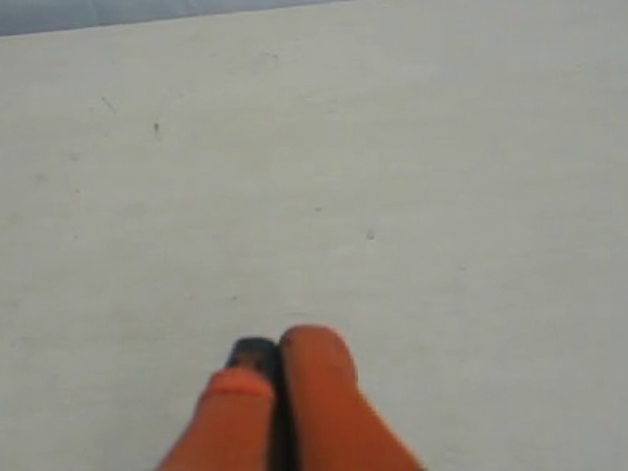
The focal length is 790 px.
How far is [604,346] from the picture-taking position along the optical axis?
1.160ft

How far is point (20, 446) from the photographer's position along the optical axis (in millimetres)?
329

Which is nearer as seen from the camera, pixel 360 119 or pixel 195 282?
pixel 195 282

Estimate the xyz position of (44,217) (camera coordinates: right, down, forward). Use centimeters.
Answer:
(-15.4, -1.0, 44.6)

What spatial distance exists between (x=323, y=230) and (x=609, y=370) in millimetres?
153

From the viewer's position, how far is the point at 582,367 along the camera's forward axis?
34.6 centimetres

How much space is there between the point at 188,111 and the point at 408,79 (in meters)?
0.153

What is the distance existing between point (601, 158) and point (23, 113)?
37.7 cm

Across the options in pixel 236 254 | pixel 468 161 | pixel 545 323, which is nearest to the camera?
pixel 545 323

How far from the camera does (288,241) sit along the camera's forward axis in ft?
1.372

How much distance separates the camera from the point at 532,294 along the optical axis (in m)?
0.379

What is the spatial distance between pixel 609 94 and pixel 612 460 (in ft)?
0.911

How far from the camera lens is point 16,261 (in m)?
0.418

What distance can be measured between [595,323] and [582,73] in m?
0.233

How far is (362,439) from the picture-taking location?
88 mm

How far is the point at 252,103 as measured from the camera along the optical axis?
0.533 m

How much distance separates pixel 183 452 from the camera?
0.085 metres

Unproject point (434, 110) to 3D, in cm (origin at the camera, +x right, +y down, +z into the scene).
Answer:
(7.8, -8.1, 51.1)

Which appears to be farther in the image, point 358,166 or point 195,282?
point 358,166

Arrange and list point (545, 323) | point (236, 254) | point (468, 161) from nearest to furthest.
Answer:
point (545, 323) < point (236, 254) < point (468, 161)

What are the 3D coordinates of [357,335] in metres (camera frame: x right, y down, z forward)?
(0.020, 0.045, 0.366)

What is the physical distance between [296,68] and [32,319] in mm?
275
